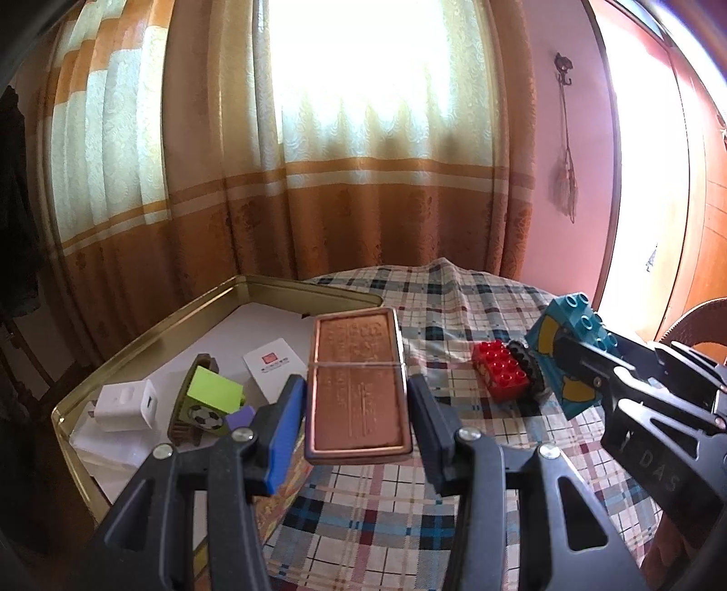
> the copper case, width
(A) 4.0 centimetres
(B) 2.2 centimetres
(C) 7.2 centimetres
(A) 4.0 centimetres
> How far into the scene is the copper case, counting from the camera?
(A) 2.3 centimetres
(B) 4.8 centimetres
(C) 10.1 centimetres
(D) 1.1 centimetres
(C) 10.1 centimetres
